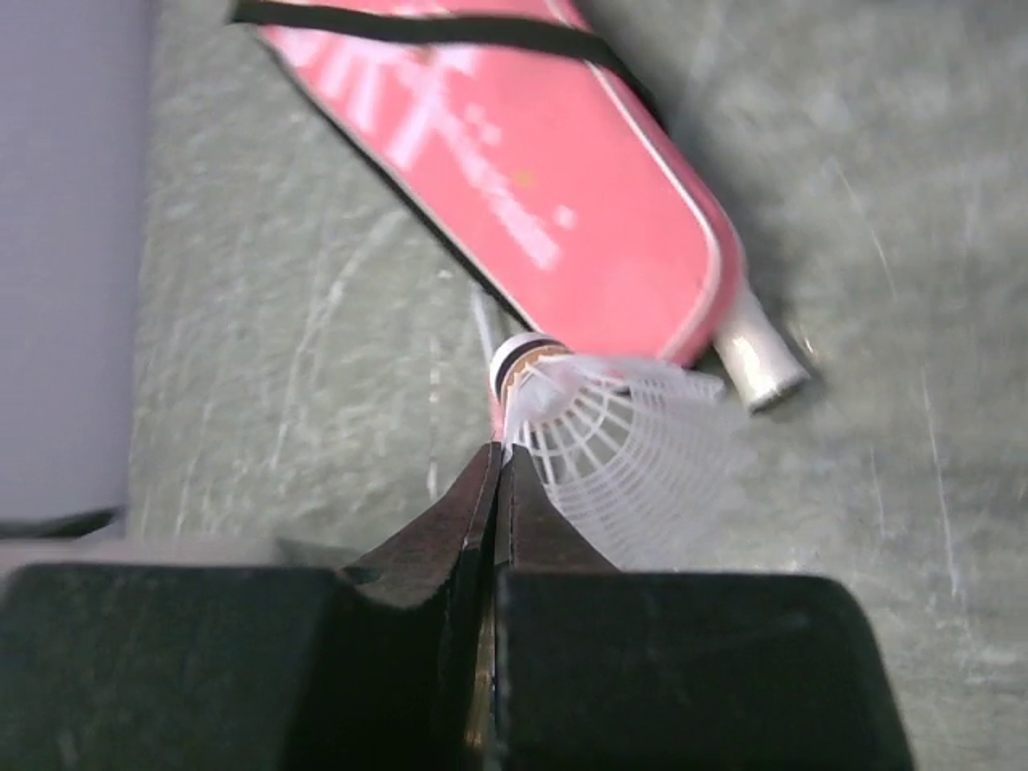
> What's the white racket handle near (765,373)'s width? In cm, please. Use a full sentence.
Edge to edge, the white racket handle near (765,373) spans 2.6 cm.
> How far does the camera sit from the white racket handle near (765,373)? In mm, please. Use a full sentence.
The white racket handle near (765,373) has a depth from the camera of 271 mm.
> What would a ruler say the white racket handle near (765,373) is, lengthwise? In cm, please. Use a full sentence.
The true length of the white racket handle near (765,373), not its pixel size, is 4.2 cm.
